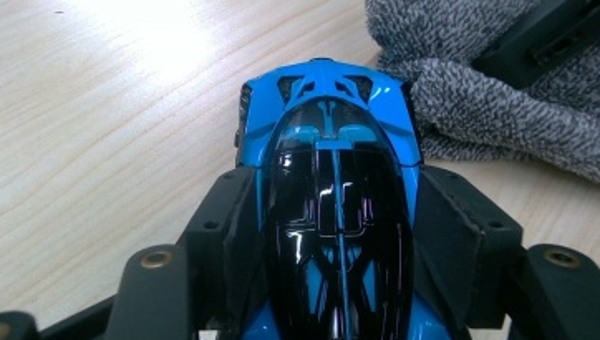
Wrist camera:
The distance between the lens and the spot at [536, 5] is 132 mm.
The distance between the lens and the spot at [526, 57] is 135 mm.
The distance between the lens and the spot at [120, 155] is 153 mm.
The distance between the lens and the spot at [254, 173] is 97 mm.
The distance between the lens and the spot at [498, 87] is 129 mm.
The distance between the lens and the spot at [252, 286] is 83 mm.
